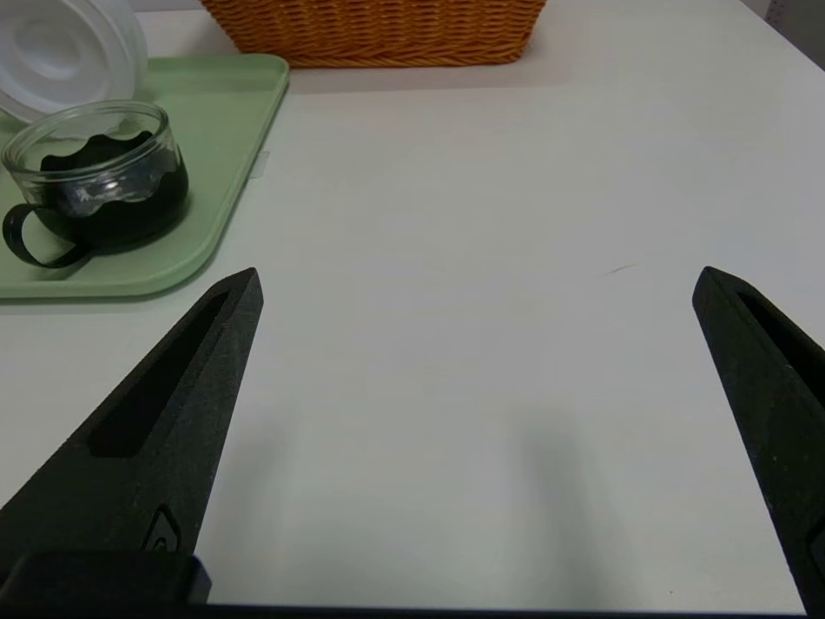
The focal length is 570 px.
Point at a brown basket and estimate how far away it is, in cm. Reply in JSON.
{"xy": [324, 29], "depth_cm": 41.9}
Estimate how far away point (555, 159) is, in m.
0.338
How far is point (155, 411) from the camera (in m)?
0.085
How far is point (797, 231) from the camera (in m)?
0.283
